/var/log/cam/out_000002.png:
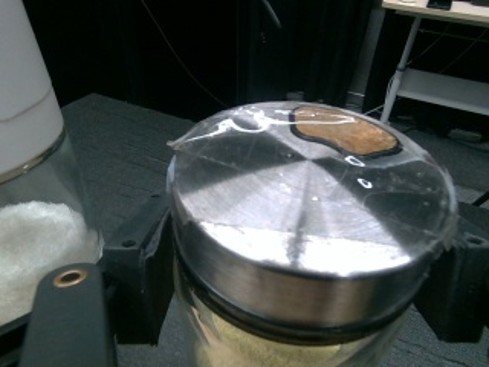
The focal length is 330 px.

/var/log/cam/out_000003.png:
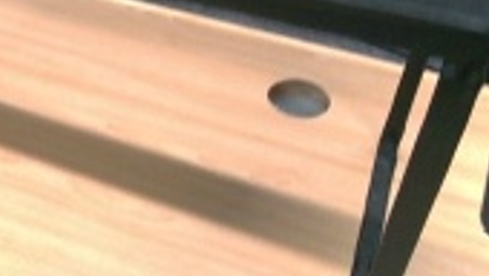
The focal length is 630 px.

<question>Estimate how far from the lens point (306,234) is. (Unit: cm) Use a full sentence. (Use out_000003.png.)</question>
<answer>The camera's distance to point (306,234) comes out to 40.5 centimeters.</answer>
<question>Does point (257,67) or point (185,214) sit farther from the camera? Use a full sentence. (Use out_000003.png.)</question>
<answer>Seen from the camera, of point (257,67) and point (185,214) the further one is point (257,67).</answer>
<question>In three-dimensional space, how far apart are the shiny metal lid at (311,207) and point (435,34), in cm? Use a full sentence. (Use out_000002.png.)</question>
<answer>The distance of the shiny metal lid at (311,207) from point (435,34) is about 225.7 centimeters.</answer>
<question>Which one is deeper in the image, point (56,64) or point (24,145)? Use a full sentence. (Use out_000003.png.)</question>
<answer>Between point (24,145) and point (56,64), the more distant from the lens is point (56,64).</answer>
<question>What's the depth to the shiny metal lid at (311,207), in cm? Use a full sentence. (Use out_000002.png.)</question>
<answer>The camera's distance to the shiny metal lid at (311,207) comes out to 6.9 centimeters.</answer>
